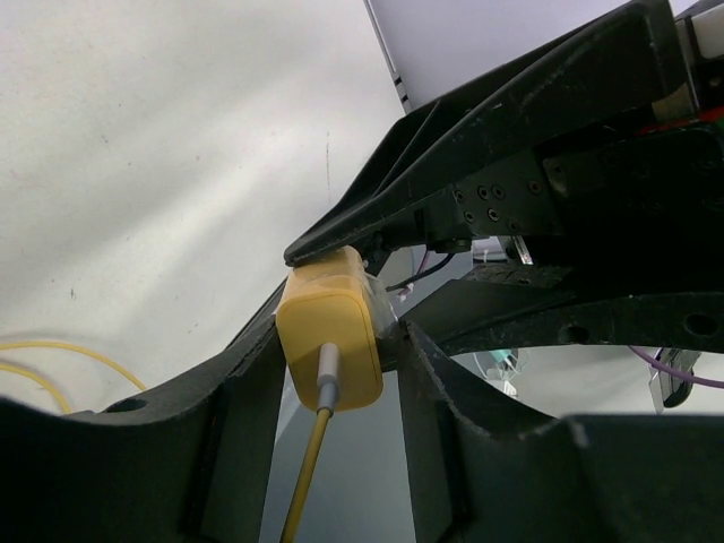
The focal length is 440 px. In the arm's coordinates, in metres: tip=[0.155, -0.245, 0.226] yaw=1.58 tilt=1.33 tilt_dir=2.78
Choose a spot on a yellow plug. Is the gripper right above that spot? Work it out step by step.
Yellow plug: pixel (322, 310)
Going straight down, the gripper lands at: (60, 348)
Offset right in the image ≈ -0.021 m (measured in the arm's xy plane; from this camera angle, the point appears right of the landing spot)
Offset up in the image ≈ 0.001 m
Image right, in the arm's axes = (cos(yaw), sin(yaw)) = (cos(1.58), sin(1.58)) = (-0.009, 1.000)
Image up, in the arm's axes = (-sin(yaw), cos(yaw)) = (-1.000, -0.009)
Move = offset right · image right + offset up · image up = -0.021 · (-0.009, 1.000) + 0.001 · (-1.000, -0.009) = (-0.001, -0.021) m
New position = tip + move = (0.155, -0.245) + (-0.001, -0.021) = (0.154, -0.266) m
Distance to move = √((-0.001)² + (-0.021)²) = 0.021 m
Lined up (within 0.02 m)? 0.021 ≥ 0.02, so no
